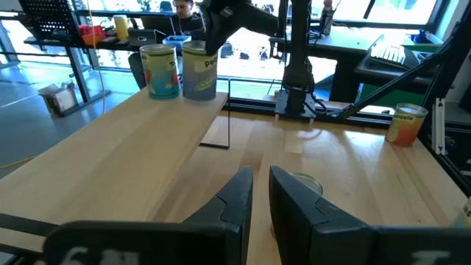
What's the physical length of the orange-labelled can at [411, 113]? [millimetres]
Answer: 109
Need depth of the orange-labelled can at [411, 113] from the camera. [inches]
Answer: 23.0
